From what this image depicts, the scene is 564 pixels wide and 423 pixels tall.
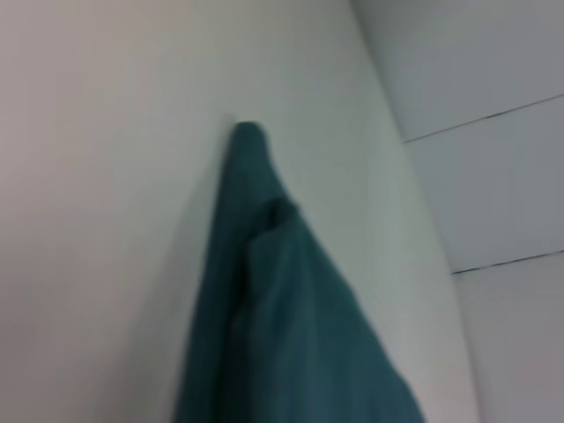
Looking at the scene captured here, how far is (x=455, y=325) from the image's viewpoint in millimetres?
1019

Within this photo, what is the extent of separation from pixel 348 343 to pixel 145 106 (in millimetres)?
232

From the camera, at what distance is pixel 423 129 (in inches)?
39.24

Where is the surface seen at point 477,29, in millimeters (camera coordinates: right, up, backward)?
(321, 297, -866)

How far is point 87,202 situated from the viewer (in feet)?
0.59

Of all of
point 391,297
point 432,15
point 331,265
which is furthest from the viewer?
point 432,15

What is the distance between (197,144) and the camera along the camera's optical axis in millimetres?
263

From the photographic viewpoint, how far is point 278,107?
0.39 m

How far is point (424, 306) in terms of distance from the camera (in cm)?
75.5

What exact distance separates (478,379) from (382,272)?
60.2 cm

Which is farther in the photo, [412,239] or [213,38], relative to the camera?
[412,239]

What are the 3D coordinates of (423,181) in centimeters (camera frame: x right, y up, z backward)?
(29.2, 6.7, -106.7)

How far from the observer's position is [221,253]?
24.6 cm

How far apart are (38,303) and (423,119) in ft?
3.02

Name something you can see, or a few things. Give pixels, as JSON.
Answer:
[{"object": "blue shirt", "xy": [282, 335]}]

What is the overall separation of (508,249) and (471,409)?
1.273 ft

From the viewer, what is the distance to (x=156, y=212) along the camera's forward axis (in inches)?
8.43
